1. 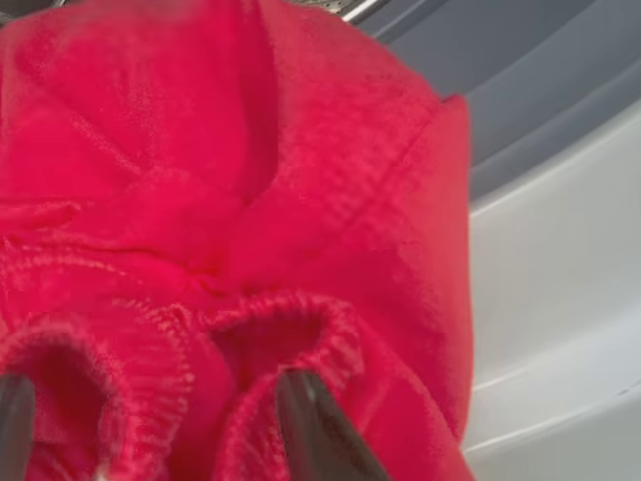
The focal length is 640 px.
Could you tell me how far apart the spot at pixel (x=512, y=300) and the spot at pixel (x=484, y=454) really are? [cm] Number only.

4.8

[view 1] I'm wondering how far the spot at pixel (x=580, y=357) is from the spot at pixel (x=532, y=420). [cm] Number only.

2.1

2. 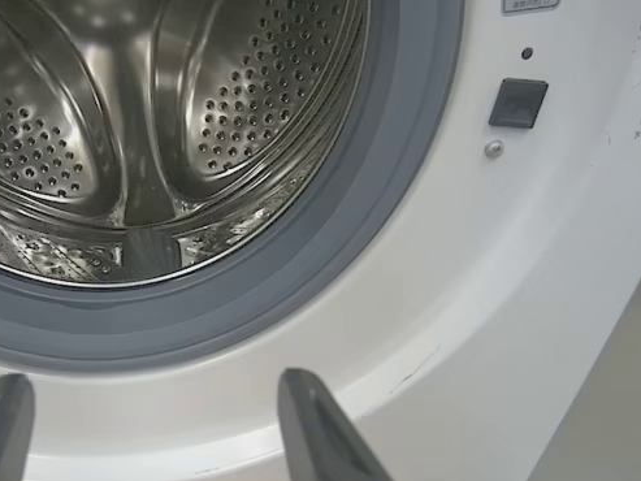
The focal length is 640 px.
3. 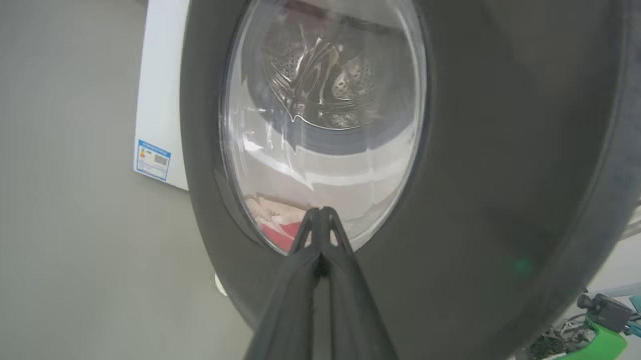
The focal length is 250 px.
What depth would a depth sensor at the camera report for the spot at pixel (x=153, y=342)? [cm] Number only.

45.1

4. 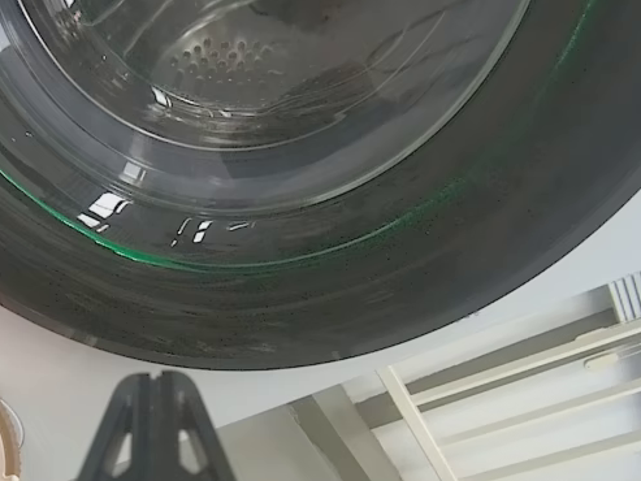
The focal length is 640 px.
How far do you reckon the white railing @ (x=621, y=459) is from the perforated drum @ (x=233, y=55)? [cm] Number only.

155.3

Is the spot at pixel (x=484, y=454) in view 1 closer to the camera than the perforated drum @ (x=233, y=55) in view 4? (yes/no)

yes

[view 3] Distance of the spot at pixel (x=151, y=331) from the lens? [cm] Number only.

46.2

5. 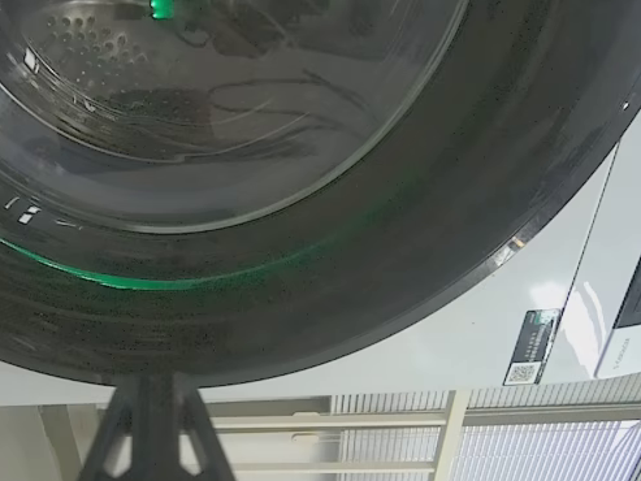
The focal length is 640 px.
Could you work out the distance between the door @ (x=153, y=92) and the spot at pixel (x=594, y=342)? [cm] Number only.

33.3

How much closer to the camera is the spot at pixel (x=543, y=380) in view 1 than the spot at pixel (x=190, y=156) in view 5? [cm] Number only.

18.9

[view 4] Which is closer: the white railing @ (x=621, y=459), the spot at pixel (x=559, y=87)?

spot at pixel (x=559, y=87)

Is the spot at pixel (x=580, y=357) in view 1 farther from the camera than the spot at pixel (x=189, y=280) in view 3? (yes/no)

no

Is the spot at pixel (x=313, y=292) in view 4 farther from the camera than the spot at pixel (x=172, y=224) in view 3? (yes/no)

no

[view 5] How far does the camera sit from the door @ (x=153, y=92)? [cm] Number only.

36.1

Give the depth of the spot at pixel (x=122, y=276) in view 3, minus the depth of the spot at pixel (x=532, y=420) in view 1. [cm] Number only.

31.6

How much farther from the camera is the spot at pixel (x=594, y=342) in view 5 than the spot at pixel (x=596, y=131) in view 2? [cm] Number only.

14.5

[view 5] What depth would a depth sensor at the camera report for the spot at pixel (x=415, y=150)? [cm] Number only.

35.0

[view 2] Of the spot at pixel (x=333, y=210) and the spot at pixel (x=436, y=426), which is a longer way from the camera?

spot at pixel (x=436, y=426)

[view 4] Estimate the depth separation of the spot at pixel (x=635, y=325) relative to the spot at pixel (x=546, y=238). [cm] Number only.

106.5

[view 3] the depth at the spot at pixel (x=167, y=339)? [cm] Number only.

46.7

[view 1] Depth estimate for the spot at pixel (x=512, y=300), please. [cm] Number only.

16.5

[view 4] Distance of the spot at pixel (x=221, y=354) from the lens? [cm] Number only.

39.9

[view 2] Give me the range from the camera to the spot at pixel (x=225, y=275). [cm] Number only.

35.7

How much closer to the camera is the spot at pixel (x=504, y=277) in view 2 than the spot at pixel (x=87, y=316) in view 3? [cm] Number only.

6.9

